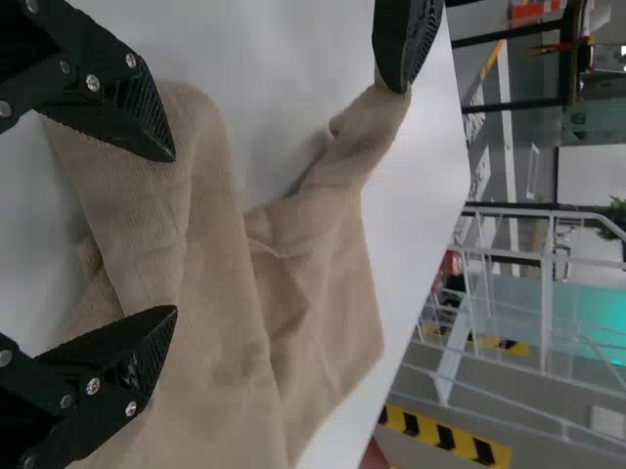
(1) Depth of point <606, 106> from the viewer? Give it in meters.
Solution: About 9.04 m from the camera.
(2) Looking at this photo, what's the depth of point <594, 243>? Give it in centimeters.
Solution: I'd estimate 853 cm.
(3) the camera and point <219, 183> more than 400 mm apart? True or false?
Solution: false
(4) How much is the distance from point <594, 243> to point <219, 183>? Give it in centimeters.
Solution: Roughly 1036 cm.
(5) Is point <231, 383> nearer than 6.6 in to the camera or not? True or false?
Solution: false
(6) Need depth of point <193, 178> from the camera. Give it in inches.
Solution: It's roughly 10 in from the lens.
